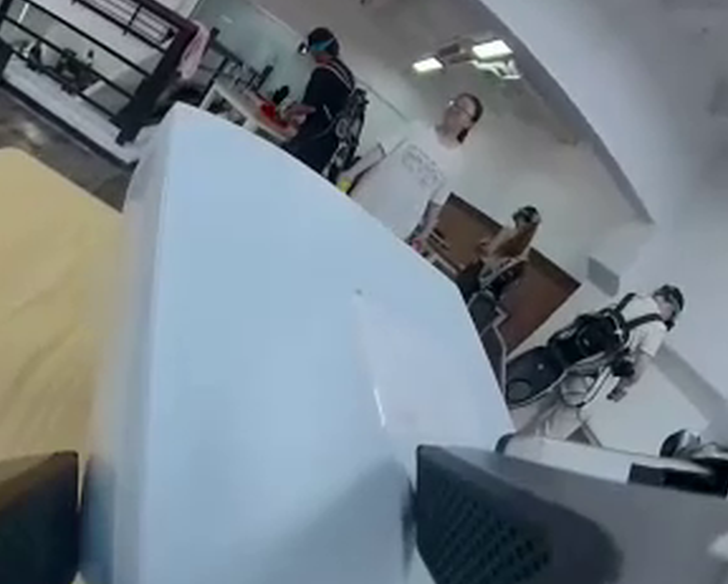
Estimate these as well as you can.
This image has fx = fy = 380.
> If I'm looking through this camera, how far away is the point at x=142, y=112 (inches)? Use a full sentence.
The range from the camera to the point at x=142, y=112 is 80.9 inches.
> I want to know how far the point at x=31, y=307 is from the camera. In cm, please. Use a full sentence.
Relative to the camera, the point at x=31, y=307 sits at a depth of 23.8 centimeters.
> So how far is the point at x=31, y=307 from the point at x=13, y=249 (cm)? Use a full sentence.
The point at x=31, y=307 and the point at x=13, y=249 are 7.5 centimeters apart.
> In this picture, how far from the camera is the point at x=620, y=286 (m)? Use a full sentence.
Measured from the camera, the point at x=620, y=286 is 3.112 meters away.
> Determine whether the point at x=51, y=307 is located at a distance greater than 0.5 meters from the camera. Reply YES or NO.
NO.
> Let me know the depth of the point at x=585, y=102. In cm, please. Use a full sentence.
Looking through the camera, the point at x=585, y=102 is about 246.2 centimeters away.
